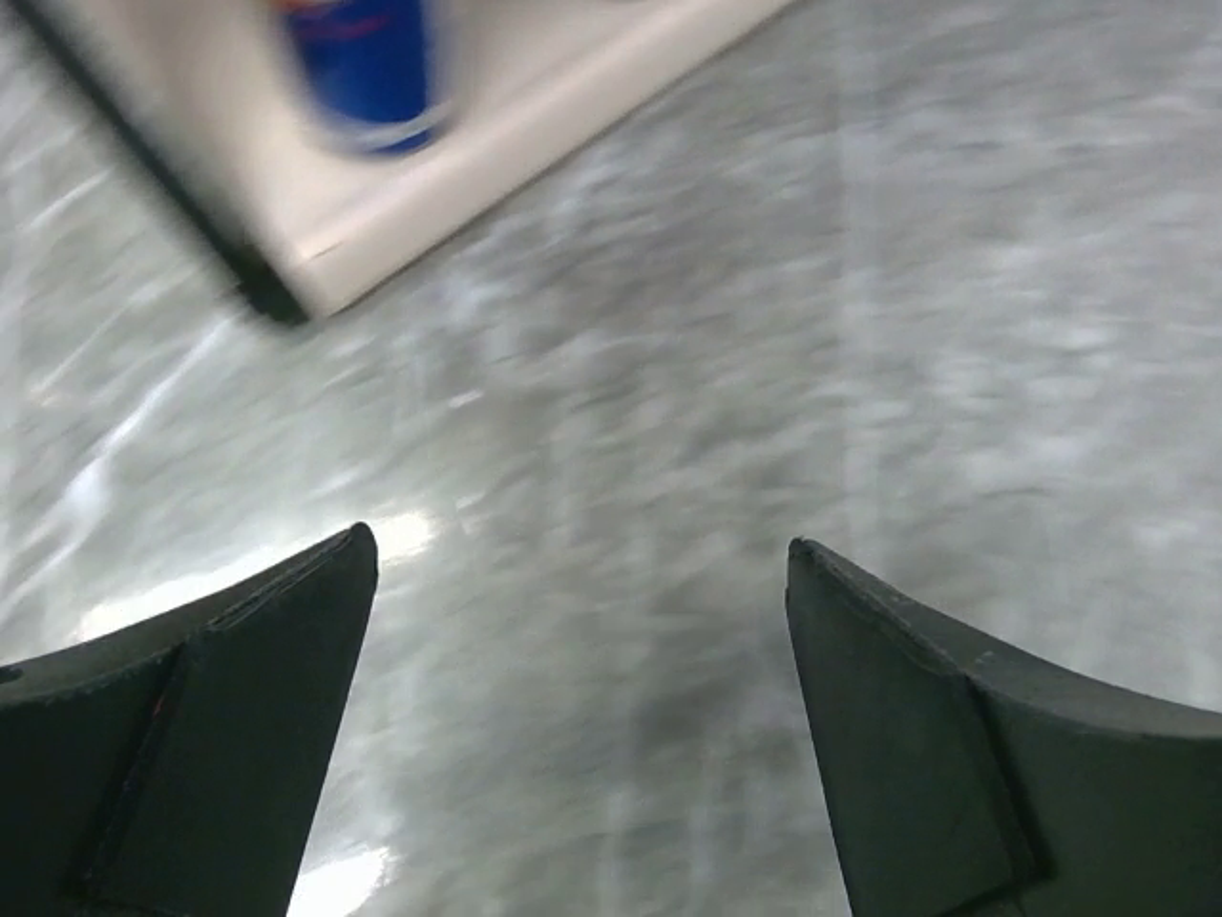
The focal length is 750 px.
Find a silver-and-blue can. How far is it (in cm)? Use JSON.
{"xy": [371, 56], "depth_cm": 19.7}
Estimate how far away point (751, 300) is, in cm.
27.2
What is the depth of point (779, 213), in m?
0.280
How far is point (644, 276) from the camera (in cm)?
27.0
